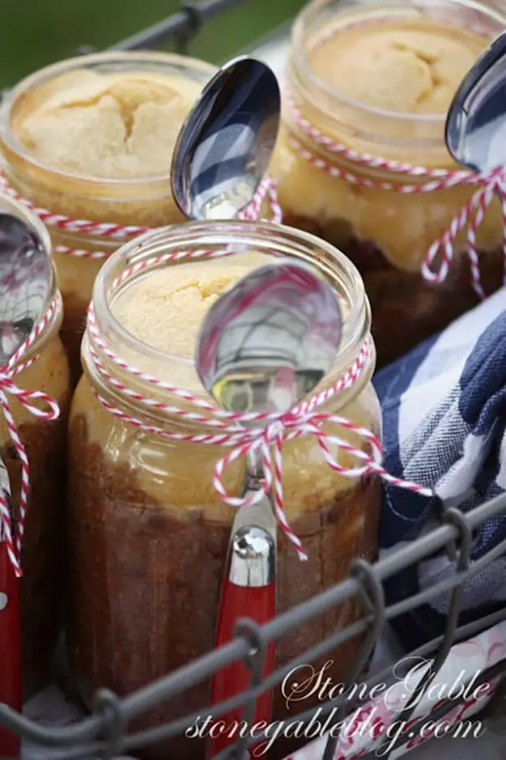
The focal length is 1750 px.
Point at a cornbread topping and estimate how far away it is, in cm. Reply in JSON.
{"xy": [106, 123], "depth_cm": 61.0}
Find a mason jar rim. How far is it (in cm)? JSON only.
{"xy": [218, 240], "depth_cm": 55.9}
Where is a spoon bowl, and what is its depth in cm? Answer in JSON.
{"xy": [227, 142], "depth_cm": 58.0}
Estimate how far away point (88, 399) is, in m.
0.546
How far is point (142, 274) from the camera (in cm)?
55.5
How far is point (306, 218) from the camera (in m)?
0.642
